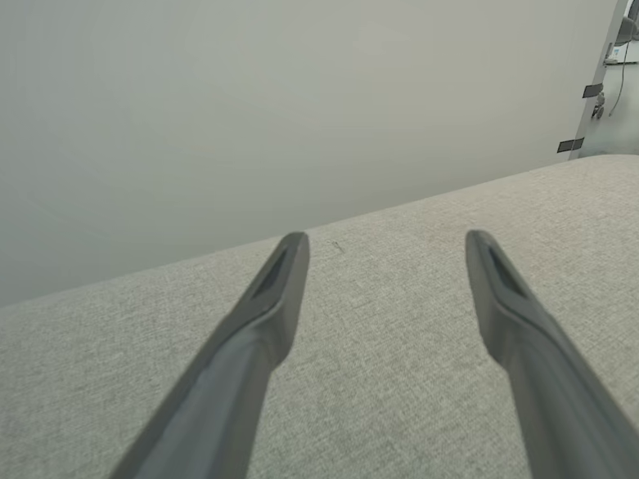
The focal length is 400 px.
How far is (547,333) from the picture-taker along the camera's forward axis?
71mm

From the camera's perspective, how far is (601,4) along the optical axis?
1.645 feet

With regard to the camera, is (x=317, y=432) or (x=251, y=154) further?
(x=251, y=154)

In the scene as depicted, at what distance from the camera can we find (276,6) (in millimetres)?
378

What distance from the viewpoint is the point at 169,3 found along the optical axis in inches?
13.79

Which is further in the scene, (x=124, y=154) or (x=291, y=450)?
(x=124, y=154)

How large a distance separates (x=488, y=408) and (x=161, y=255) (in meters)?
0.411

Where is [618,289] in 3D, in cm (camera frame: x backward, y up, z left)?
(-20.4, -2.9, -16.8)

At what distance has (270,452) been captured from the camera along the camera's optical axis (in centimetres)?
13.9

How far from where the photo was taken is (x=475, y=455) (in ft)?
0.434

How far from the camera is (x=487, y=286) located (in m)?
0.085

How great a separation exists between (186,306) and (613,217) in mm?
309

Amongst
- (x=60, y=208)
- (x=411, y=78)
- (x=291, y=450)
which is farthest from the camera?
(x=411, y=78)

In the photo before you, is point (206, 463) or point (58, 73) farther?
point (58, 73)

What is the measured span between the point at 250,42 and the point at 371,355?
336 mm

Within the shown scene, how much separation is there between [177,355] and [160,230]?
1.012 feet

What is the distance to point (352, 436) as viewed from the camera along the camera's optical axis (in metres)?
0.143

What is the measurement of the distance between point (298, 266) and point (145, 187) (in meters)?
0.383

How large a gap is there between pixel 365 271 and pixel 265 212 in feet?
0.931

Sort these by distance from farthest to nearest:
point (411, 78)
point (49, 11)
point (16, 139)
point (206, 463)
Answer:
point (411, 78) → point (16, 139) → point (49, 11) → point (206, 463)

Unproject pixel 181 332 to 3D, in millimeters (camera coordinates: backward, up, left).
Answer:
(-195, -42, 63)

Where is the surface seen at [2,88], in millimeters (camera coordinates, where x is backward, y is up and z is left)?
(-347, 125, 261)

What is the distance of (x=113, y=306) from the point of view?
21.9cm
